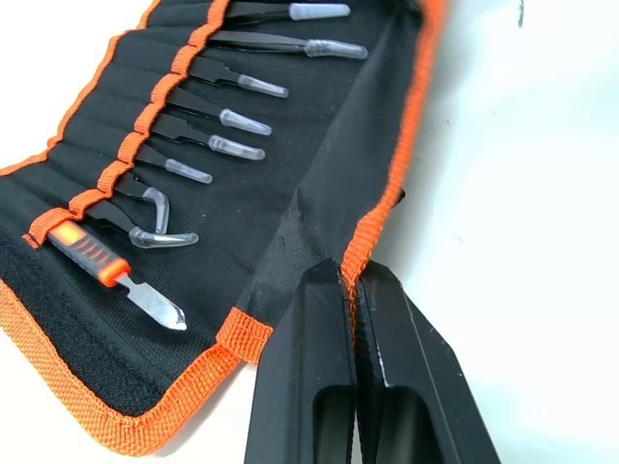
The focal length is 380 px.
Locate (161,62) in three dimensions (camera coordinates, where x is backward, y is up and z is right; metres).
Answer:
(-0.178, 0.080, -0.070)

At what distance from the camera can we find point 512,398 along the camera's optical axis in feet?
0.31

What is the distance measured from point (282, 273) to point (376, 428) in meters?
0.06

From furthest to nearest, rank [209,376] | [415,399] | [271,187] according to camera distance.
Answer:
1. [271,187]
2. [209,376]
3. [415,399]

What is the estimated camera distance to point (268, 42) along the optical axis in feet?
0.53

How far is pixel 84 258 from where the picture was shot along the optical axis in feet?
0.43

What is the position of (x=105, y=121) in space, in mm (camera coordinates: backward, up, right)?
(-176, 51, -95)

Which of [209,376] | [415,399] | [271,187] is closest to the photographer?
[415,399]

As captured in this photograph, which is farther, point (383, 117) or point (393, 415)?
point (383, 117)

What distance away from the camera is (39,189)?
0.16 m

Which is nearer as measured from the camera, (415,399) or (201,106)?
(415,399)

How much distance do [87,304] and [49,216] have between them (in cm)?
4.4

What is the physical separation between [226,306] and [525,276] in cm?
8.9

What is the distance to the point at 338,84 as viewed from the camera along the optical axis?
0.462ft

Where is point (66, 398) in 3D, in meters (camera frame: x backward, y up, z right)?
(-0.111, -0.050, -0.072)

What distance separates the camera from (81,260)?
0.13 m

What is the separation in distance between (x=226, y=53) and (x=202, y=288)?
0.349ft

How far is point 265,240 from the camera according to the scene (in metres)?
0.12

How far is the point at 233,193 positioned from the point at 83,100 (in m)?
0.12

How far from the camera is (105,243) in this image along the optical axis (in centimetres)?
14.1

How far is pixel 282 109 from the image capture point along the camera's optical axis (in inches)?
5.75
